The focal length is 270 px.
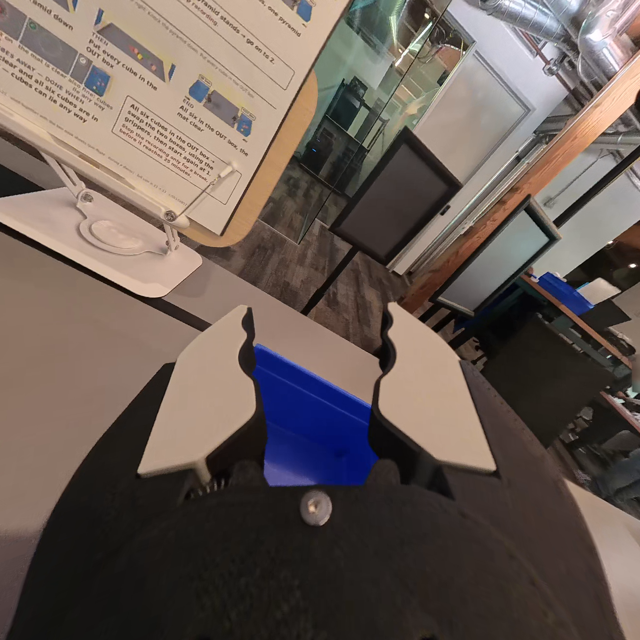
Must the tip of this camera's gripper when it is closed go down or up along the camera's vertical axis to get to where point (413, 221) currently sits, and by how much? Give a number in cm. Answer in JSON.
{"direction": "up", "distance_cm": 29.2}

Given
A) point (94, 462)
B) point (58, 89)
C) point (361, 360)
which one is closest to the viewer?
point (94, 462)

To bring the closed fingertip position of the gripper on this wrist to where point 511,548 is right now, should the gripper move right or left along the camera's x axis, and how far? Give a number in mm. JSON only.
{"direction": "right", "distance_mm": 34}

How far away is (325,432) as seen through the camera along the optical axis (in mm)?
359

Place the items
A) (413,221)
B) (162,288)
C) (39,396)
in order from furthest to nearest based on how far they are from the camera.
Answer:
(413,221) → (162,288) → (39,396)

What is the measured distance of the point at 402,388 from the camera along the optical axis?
8.0 cm

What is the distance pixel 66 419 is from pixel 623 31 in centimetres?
381.5

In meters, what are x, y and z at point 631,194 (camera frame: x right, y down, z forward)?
(4.564, -1.832, 3.930)

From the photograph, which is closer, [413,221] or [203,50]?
[203,50]

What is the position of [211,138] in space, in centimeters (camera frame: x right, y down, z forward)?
(-11.9, -19.9, 29.4)

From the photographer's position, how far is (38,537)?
188 millimetres

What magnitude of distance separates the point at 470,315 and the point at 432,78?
139.53 inches

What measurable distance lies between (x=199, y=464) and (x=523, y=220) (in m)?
0.80

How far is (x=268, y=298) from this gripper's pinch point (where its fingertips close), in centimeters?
41.5

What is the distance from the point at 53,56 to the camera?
9.98 inches

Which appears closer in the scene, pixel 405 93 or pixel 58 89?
pixel 58 89

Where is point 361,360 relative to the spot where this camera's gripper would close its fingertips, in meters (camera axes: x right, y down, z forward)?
(0.093, 0.096, 0.447)

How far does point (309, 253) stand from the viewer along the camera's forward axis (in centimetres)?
285.1

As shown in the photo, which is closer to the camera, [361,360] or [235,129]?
[235,129]

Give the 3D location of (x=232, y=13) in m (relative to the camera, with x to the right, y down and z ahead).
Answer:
(-0.087, -0.304, 0.266)

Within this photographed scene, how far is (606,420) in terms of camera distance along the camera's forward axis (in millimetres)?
3080

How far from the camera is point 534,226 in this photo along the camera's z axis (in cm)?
65.5

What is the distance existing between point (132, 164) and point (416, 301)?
295.5 centimetres

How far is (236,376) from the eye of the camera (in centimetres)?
8.5

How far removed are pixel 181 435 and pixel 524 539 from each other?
0.247 feet

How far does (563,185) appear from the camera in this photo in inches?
152.65

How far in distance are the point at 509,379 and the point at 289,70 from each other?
1.02 m
